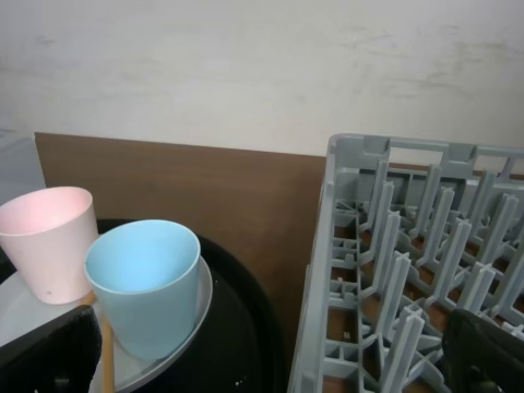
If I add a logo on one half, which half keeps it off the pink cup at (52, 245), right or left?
right
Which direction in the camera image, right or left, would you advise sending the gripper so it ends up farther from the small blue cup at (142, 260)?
right
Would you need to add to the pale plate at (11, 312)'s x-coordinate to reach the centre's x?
yes
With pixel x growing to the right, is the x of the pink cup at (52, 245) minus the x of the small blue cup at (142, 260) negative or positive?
negative
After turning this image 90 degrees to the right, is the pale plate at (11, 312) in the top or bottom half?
top
